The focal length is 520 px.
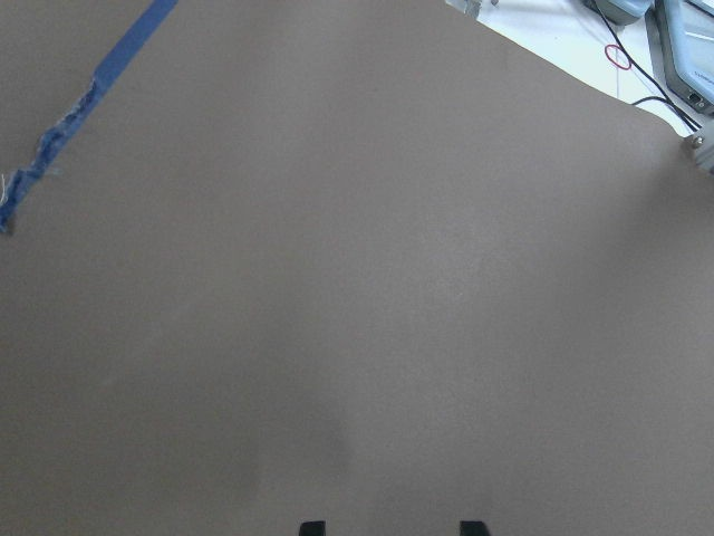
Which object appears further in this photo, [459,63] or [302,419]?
[459,63]

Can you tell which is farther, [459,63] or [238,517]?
[459,63]

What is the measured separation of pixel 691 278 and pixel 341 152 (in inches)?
9.65

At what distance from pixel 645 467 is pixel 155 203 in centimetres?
26.4

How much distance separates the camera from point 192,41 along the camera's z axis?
268 millimetres

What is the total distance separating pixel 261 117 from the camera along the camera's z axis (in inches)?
10.36

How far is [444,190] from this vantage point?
0.949 ft

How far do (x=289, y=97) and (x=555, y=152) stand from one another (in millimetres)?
179

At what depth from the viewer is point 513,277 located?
0.280 m

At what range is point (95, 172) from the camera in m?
0.218

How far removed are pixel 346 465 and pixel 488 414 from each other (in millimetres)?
73

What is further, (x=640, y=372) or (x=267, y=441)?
(x=640, y=372)

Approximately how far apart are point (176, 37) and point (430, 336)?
0.198m

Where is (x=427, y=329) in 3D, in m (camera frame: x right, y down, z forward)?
(0.033, 0.028, 0.245)

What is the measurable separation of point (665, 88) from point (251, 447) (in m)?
0.706

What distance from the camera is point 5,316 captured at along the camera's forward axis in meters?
0.182

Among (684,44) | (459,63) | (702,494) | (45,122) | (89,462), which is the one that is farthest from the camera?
(684,44)

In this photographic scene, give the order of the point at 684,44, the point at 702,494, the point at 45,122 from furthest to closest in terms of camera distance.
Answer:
the point at 684,44 > the point at 702,494 > the point at 45,122

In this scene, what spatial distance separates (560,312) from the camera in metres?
0.282

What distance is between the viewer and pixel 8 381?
174 millimetres

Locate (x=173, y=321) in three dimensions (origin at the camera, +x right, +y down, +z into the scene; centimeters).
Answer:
(-7.2, 2.0, 20.4)

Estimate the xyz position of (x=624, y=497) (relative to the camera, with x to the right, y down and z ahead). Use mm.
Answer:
(126, 107, 245)

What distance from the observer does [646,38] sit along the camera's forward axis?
0.704 meters
